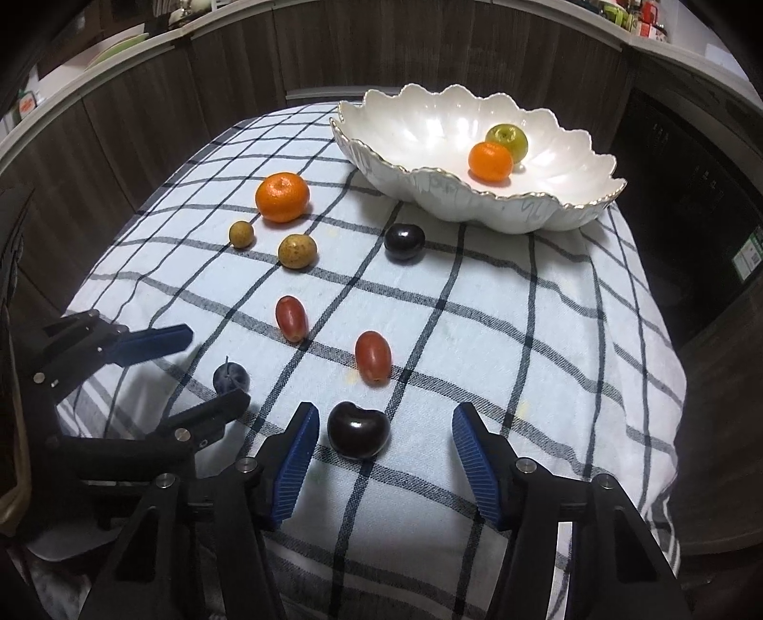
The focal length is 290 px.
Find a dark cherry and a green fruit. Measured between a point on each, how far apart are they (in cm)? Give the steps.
Dark cherry: at (358, 433), depth ≈ 12.2 cm
Green fruit: at (510, 136), depth ≈ 23.6 cm
Offset across the image ≈ 28.2 cm
Depth offset = 23.6 - 12.2 = 11.4 cm
Total distance = √(offset across the image² + depth offset²) = √(28.2² + 11.4²) = 30.4 cm
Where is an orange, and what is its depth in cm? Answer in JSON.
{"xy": [282, 197], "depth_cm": 20.8}
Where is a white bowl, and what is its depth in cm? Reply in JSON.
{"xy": [411, 140], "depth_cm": 29.7}
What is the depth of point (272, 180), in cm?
21.0
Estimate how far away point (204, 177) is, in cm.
28.3
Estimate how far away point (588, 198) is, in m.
0.200
